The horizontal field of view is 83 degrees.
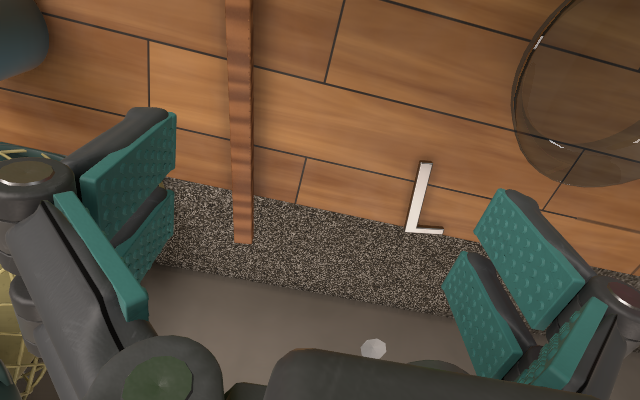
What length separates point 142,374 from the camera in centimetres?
4.6

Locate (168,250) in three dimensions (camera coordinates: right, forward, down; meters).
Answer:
(-0.613, 1.463, 0.204)

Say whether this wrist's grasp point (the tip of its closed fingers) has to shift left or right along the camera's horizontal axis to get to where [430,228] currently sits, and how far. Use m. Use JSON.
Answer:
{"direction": "right", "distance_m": 0.144}

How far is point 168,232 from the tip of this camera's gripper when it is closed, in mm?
61

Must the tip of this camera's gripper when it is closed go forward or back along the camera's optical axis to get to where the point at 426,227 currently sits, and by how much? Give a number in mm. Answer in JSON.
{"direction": "forward", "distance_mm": 345}

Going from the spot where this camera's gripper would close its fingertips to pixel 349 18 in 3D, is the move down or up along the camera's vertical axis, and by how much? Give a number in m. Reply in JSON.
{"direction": "up", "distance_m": 0.183}

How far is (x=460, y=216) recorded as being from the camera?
0.48m

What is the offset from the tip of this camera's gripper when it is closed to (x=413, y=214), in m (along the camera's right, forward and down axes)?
(0.118, 0.332, 0.015)

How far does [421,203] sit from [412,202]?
0.01 metres

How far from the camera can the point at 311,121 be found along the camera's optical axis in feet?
1.35

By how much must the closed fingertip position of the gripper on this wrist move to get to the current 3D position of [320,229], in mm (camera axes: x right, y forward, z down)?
(-1, 1255, 109)

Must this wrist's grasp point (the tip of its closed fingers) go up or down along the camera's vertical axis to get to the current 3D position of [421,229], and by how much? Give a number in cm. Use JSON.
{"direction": "down", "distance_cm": 3.5}

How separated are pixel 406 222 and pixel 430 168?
0.08 metres

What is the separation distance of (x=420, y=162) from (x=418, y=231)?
0.10 metres

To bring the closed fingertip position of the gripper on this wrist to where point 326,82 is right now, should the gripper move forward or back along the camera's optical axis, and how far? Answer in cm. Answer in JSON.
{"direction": "forward", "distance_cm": 25.3}

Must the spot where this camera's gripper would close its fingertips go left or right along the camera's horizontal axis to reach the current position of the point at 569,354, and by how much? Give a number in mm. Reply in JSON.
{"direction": "right", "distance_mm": 44}

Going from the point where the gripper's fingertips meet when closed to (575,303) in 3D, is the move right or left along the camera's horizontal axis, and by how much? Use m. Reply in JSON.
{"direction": "right", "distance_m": 0.063}

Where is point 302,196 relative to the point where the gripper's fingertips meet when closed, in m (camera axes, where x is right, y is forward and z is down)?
(-0.025, 0.330, -0.009)

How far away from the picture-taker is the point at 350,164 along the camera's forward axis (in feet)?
1.45

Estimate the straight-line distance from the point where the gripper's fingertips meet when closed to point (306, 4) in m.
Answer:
0.29
